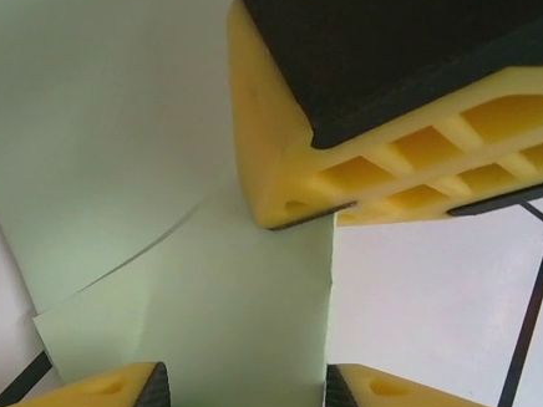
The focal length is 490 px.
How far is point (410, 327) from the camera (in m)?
0.136
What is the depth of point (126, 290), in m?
0.119
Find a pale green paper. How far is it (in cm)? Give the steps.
Location: (236, 290)
Edge pixels: (39, 329), (324, 349)
Size in the image = √((324 − 39)² + (349 − 329)²) = 286 px
True size ≈ 6.2 cm
Distance from the camera = focal length × true size / size in the image = 490 × 6.2 / 286 = 10.6 cm
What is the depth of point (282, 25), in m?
0.071
